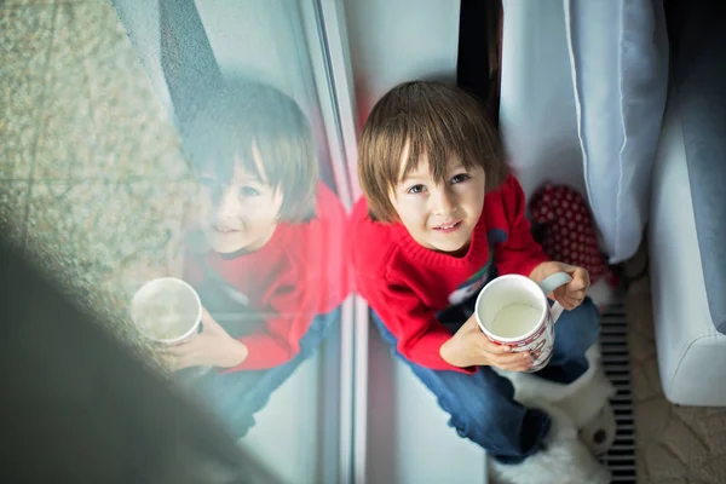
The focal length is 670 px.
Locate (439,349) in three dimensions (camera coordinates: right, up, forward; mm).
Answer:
(116, -162, 1009)

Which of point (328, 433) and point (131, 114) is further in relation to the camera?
point (328, 433)

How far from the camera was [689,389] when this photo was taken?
115 centimetres

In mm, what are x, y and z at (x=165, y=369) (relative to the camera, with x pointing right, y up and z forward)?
(-119, -76, 399)

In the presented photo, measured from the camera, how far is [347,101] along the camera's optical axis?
0.96 metres

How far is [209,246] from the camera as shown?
25.2 inches

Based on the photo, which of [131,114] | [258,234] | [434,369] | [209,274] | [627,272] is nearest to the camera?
[131,114]

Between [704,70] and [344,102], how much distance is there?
0.55 metres

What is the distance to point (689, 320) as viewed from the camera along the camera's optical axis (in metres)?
1.04

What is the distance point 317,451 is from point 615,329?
64 cm

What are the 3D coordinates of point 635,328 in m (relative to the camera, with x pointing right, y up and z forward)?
(0.54, -0.17, 1.33)

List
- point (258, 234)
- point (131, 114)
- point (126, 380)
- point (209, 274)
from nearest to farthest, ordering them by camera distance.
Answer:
1. point (126, 380)
2. point (131, 114)
3. point (209, 274)
4. point (258, 234)

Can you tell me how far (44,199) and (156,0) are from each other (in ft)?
0.83

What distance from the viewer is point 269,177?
828 millimetres

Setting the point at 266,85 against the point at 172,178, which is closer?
the point at 172,178

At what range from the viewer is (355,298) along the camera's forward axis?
1268 millimetres

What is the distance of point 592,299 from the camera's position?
127 centimetres

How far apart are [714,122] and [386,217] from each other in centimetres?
50

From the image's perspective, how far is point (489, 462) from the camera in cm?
118

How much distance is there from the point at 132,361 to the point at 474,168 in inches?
25.8

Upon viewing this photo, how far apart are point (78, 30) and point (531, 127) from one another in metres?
0.72

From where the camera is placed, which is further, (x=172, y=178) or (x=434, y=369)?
(x=434, y=369)

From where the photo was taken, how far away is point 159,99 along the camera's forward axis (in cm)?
54
